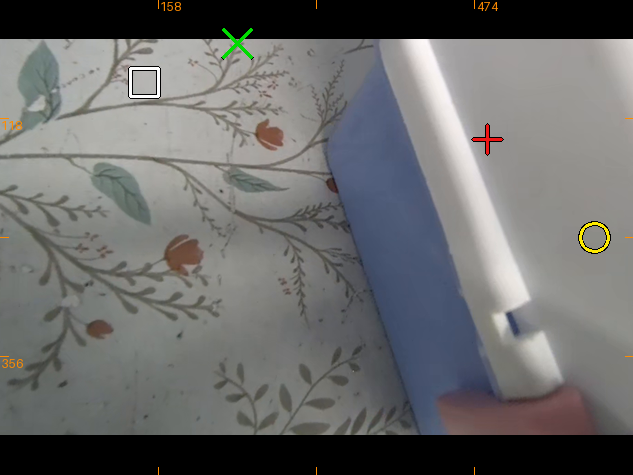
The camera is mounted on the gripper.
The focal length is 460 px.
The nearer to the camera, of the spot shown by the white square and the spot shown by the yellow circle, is the spot shown by the yellow circle.
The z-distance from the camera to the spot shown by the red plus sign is 10.5 cm.
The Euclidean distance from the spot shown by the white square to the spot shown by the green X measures 3.9 cm.
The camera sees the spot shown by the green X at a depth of 18.9 cm.
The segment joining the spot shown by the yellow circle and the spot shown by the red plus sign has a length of 3.2 cm.
